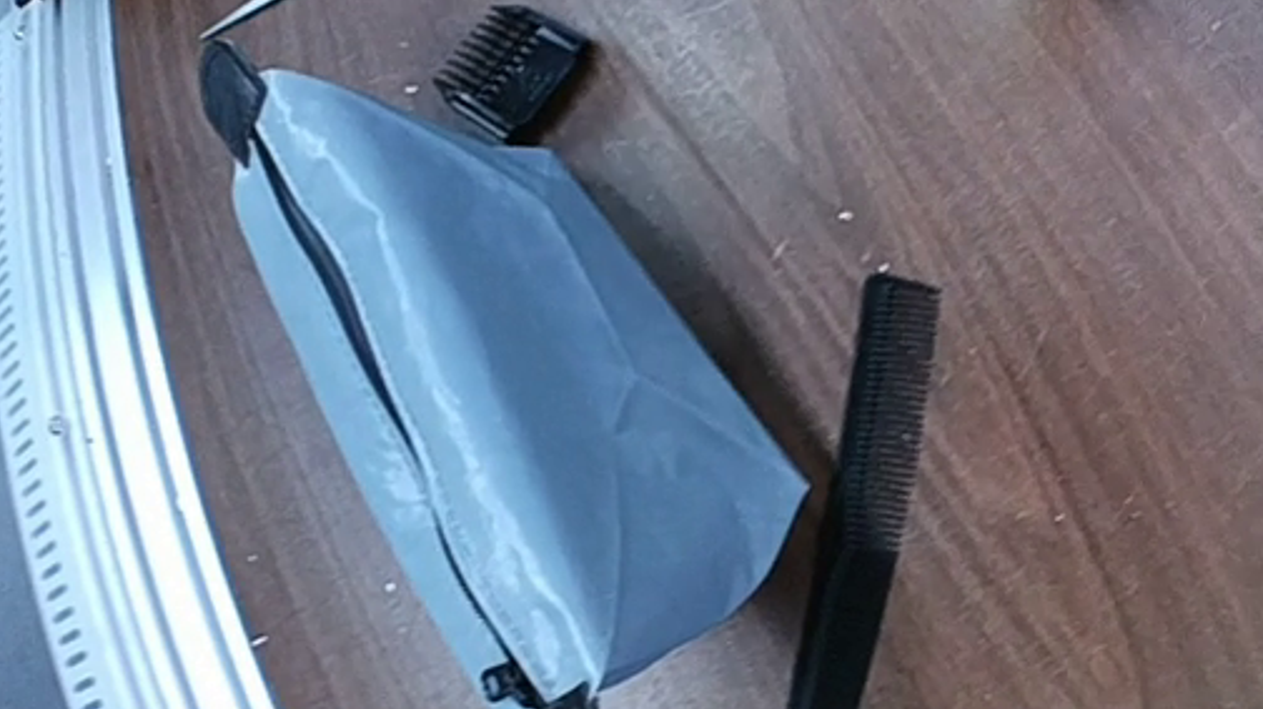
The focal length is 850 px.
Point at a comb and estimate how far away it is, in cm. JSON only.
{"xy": [880, 442], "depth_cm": 26.0}
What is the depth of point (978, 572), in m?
0.247
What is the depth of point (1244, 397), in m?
0.238
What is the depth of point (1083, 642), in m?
0.235
